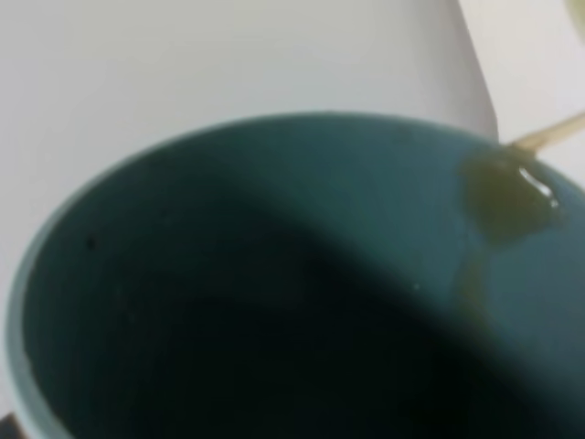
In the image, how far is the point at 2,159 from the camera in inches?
10.82

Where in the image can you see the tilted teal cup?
[275,275]

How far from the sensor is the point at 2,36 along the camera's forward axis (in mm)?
272
